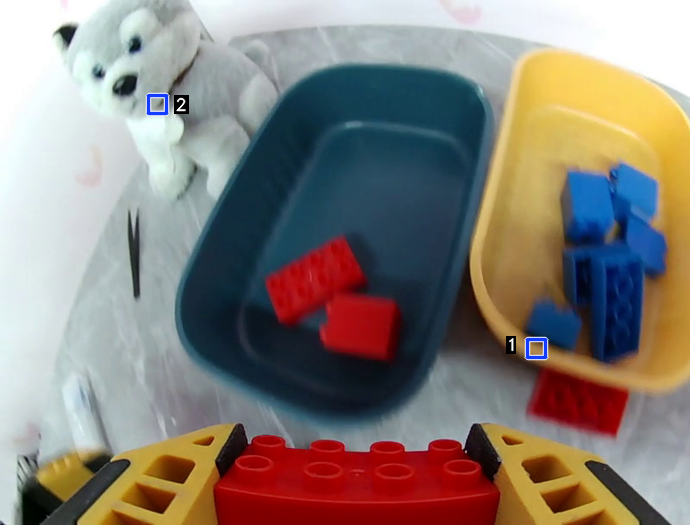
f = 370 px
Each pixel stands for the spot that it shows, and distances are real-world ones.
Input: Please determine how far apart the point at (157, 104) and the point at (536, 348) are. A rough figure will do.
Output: 28 cm
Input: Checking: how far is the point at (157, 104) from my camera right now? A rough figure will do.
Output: 22 cm
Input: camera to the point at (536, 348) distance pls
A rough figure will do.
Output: 15 cm
